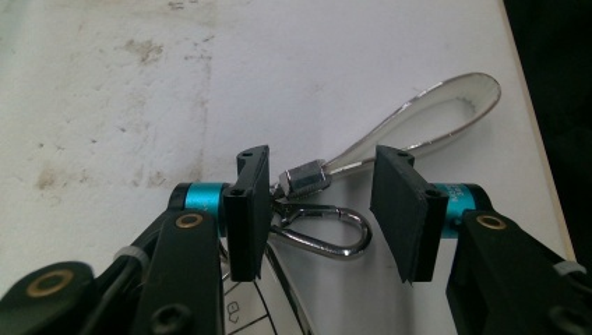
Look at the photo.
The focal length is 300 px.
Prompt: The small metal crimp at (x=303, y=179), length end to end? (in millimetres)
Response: 18 mm

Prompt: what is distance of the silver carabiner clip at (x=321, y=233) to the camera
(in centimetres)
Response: 11.8 cm

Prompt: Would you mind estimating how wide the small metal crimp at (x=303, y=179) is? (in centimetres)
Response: 1.1 cm

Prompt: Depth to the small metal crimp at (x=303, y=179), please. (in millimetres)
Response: 119 mm

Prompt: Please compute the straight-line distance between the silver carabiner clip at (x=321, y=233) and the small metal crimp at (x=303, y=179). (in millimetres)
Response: 22 mm

